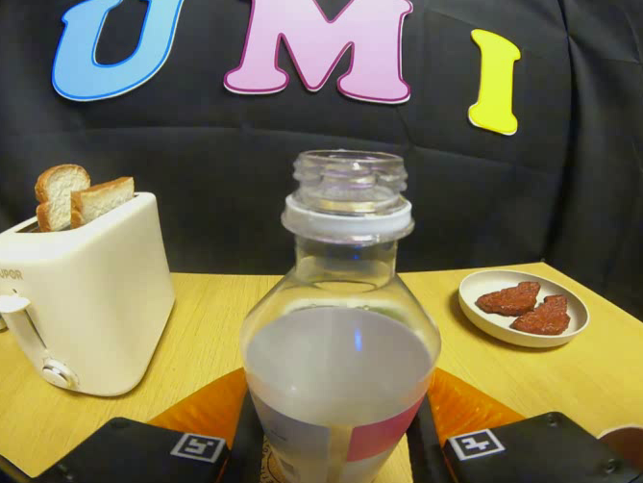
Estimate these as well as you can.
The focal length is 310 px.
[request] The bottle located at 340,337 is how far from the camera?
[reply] The depth at the bottle located at 340,337 is 3.2 inches.
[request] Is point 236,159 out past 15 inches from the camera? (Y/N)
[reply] Y
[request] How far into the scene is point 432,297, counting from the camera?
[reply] Judging by eye, point 432,297 is 17.0 inches from the camera.
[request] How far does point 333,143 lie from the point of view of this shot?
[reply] From the lens, point 333,143 is about 20.8 inches away.
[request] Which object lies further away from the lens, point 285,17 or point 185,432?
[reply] As for point 285,17 and point 185,432, the farther away is point 285,17.
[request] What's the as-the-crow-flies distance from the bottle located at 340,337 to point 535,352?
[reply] The distance separating the bottle located at 340,337 and point 535,352 is roughly 13.5 inches.
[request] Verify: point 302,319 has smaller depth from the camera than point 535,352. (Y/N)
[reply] Y
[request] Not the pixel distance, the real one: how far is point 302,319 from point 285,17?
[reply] The vector from point 302,319 to point 285,17 has a length of 23.5 inches.
